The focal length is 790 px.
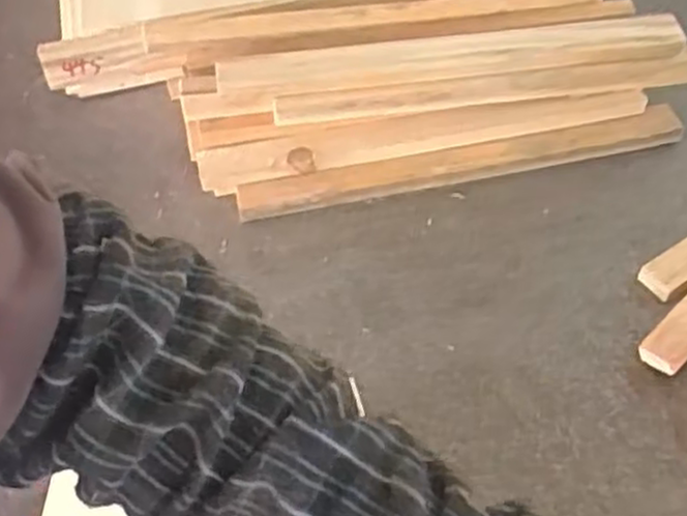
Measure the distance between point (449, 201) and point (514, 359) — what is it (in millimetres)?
176

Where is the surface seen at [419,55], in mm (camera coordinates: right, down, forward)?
(69, -185, 720)

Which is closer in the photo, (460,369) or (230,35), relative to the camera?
(460,369)

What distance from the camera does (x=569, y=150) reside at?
0.778m

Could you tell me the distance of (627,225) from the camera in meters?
0.730

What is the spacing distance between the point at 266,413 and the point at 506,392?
1.250ft

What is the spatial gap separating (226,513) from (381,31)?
0.554m

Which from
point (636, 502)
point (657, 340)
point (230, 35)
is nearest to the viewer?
point (636, 502)

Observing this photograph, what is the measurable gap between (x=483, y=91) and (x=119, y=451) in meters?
0.561

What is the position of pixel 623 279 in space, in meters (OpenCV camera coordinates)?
(0.247, 0.019, 0.690)

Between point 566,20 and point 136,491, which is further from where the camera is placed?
point 566,20

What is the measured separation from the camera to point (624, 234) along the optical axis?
720 mm

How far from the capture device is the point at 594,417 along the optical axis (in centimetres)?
61.1

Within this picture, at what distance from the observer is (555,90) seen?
0.759 metres

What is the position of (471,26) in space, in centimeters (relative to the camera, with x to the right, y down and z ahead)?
(12.2, -22.1, 75.1)

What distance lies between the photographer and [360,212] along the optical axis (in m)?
0.747

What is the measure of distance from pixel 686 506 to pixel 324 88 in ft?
1.471

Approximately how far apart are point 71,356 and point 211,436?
5.5 centimetres

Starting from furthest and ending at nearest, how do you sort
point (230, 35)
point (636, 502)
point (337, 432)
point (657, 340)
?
point (230, 35), point (657, 340), point (636, 502), point (337, 432)

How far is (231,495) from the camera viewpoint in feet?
0.897

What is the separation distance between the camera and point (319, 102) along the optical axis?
2.349ft

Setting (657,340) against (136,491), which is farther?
(657,340)

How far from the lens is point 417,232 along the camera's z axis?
730 millimetres
